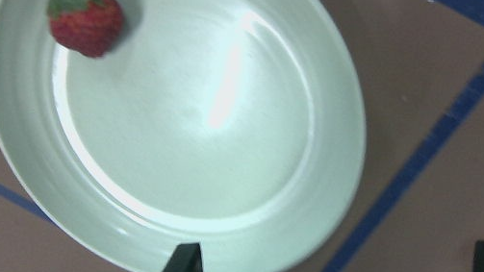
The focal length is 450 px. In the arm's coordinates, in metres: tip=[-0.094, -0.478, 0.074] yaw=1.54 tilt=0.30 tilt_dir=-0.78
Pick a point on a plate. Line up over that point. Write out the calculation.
Plate: pixel (214, 132)
Where the gripper would land: (354, 181)
Offset right in the image ≈ -0.075 m
Offset up in the image ≈ 0.012 m
Image right, in the arm's axes = (cos(yaw), sin(yaw)) = (cos(1.54), sin(1.54)) = (0.031, 1.000)
Image up, in the arm's axes = (-sin(yaw), cos(yaw)) = (-1.000, 0.031)
Move = offset right × image right + offset up × image up = -0.075 × (0.031, 1.000) + 0.012 × (-1.000, 0.031) = (-0.014, -0.075) m
Goal = tip + move = (-0.094, -0.478) + (-0.014, -0.075) = (-0.108, -0.553) m
Distance to move = √((-0.014)² + (-0.075)²) = 0.076 m
Already lined up (within 0.02 m)? 0.076 ≥ 0.02, so no
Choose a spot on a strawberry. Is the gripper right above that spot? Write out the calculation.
Strawberry: pixel (86, 16)
Where the gripper would land: (354, 181)
Offset right in the image ≈ -0.118 m
Offset up in the image ≈ 0.072 m
Image right, in the arm's axes = (cos(yaw), sin(yaw)) = (cos(1.54), sin(1.54)) = (0.031, 1.000)
Image up, in the arm's axes = (-sin(yaw), cos(yaw)) = (-1.000, 0.031)
Move = offset right × image right + offset up × image up = -0.118 × (0.031, 1.000) + 0.072 × (-1.000, 0.031) = (-0.076, -0.116) m
Goal = tip + move = (-0.094, -0.478) + (-0.076, -0.116) = (-0.170, -0.594) m
Distance to move = √((-0.076)² + (-0.116)²) = 0.139 m
Lined up (within 0.02 m)? 0.139 ≥ 0.02, so no
